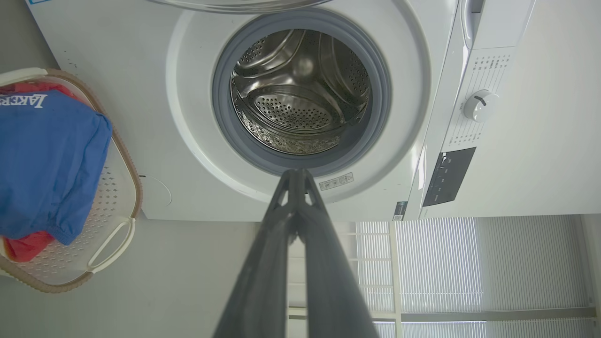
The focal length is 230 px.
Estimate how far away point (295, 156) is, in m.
0.558
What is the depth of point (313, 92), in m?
0.809
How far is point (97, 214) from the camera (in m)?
0.448
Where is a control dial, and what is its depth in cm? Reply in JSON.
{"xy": [479, 107], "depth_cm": 40.6}
